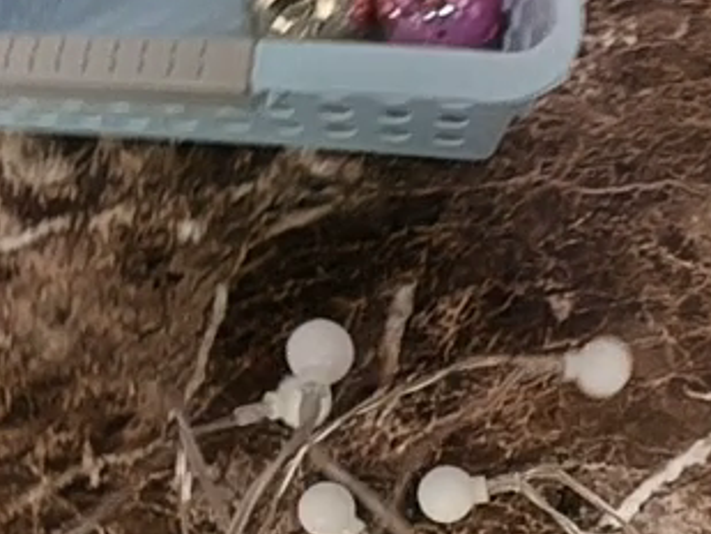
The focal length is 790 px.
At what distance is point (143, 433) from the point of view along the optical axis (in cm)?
22.1

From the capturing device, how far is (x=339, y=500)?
0.215 meters

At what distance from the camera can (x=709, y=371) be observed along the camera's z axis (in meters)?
0.216

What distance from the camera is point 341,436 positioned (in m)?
0.219

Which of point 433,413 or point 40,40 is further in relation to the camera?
point 433,413

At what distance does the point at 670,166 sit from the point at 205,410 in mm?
157

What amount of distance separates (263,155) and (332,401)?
0.250ft

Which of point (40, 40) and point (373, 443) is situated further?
point (373, 443)

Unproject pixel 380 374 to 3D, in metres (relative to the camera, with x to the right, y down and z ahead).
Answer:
(0.007, 0.030, 0.221)

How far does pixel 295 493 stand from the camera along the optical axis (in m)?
0.216

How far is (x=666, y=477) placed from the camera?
211 mm

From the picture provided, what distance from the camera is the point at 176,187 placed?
23.5cm

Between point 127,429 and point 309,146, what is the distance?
0.099 metres

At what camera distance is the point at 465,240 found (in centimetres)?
22.8

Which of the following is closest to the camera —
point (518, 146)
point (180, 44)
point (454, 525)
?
point (180, 44)

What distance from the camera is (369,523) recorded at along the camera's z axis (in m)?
0.213

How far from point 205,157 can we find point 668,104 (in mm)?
146

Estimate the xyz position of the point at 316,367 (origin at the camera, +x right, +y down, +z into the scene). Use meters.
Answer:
(-0.011, 0.028, 0.222)

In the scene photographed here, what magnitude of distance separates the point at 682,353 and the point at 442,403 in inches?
2.84

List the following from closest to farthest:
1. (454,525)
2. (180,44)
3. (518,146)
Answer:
(180,44) < (454,525) < (518,146)

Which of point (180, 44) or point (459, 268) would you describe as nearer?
point (180, 44)

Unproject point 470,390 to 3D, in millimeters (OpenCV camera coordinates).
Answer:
(33, 35, 219)

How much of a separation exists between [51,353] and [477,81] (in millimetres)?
153
